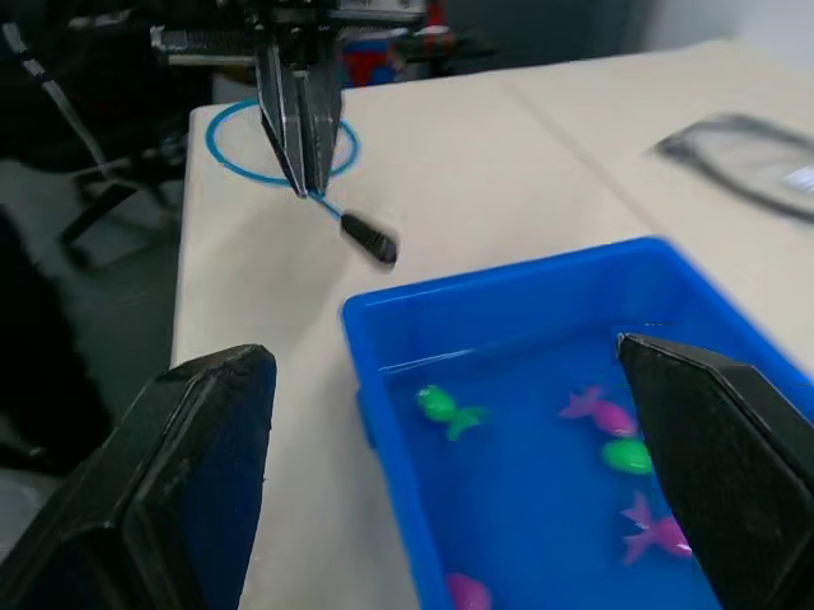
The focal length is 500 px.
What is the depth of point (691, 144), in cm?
54.2
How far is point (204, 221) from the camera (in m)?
0.45
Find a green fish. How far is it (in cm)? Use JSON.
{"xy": [436, 403], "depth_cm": 27.9}
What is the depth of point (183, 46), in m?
0.20
